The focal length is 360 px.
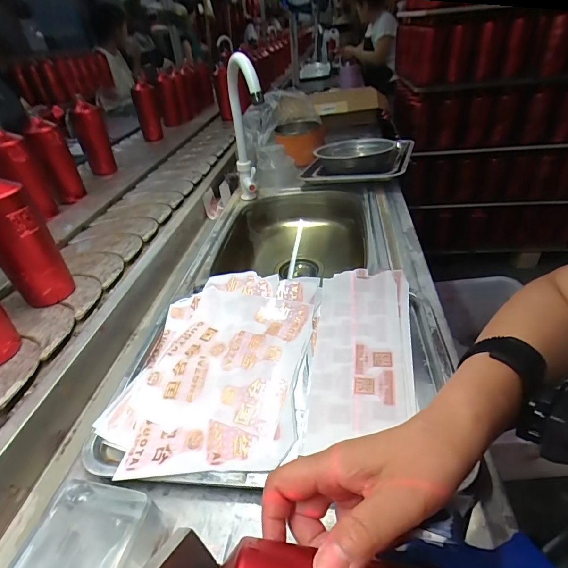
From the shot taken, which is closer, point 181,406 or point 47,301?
point 181,406

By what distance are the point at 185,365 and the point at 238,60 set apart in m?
0.54

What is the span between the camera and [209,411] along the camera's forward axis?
408 mm

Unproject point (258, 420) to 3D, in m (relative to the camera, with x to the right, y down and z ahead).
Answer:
(-0.027, 0.148, 0.393)

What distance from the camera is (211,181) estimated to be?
91.3 cm

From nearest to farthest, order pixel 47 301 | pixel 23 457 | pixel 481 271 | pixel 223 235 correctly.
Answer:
pixel 23 457 < pixel 47 301 < pixel 223 235 < pixel 481 271

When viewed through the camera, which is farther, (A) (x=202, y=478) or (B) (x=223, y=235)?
(B) (x=223, y=235)

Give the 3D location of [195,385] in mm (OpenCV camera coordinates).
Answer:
(-108, 123, 440)

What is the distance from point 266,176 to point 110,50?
2027mm

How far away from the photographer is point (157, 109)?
4.840 feet

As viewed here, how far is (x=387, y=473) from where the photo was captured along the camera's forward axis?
20.0 cm

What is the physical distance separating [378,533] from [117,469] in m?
0.28

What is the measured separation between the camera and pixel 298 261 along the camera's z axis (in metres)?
0.78

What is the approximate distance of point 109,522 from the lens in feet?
0.95

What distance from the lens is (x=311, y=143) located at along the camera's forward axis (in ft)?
3.53

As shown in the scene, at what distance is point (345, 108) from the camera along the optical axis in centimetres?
131.8

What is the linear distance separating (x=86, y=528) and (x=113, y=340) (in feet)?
0.95

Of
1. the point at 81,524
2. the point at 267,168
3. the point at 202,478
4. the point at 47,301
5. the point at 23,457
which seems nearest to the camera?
the point at 81,524

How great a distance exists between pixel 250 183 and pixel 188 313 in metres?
0.41

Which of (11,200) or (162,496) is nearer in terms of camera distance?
(162,496)

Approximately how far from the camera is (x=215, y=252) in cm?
71.8

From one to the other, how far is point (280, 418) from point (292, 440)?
30 millimetres

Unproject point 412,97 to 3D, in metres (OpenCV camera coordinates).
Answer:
(0.554, -0.804, 1.565)
